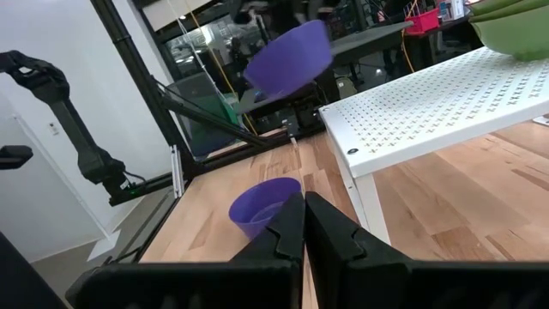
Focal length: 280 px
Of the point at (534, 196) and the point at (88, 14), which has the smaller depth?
the point at (534, 196)

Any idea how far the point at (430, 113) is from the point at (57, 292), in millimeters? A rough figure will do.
3025 millimetres

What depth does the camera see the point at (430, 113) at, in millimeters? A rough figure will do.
262 millimetres

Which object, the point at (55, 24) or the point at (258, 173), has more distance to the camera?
the point at (55, 24)

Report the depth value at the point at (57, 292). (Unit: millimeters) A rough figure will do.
2265 millimetres

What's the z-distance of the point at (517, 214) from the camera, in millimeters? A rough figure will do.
290 millimetres

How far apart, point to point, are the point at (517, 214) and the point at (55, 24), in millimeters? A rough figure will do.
3555 millimetres

